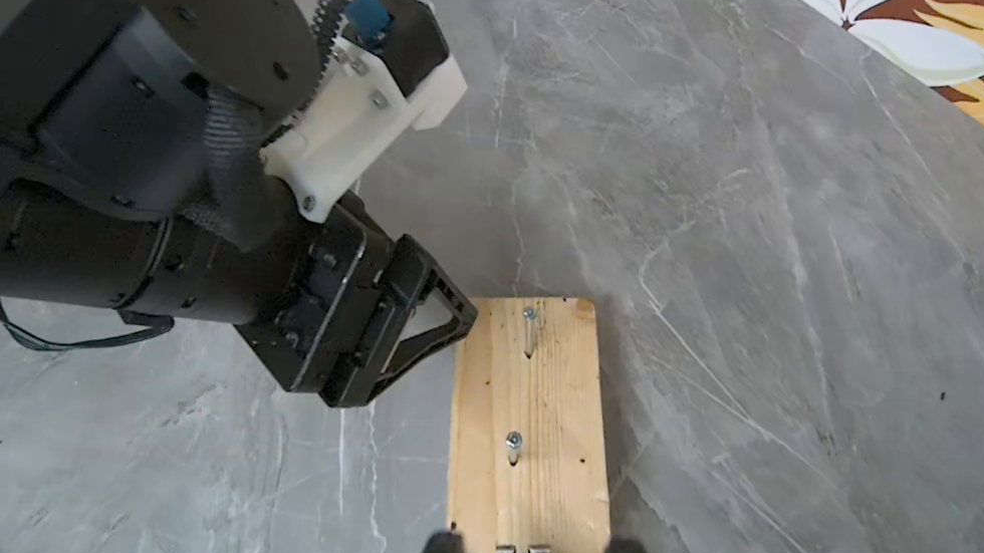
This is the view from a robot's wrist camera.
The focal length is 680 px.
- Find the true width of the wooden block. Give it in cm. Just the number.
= 7.6
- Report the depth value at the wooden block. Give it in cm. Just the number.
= 32.4
